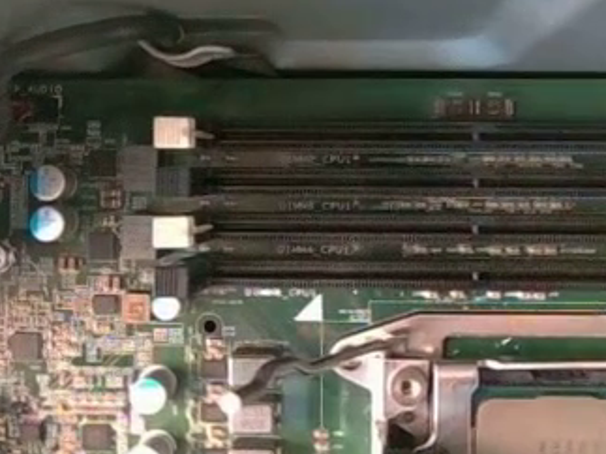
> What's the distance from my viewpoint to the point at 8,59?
5.2 inches
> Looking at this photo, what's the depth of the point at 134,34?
5.2 inches
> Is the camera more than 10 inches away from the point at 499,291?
no
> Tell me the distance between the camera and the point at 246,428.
6.6 inches
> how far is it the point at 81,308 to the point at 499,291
3.8 inches
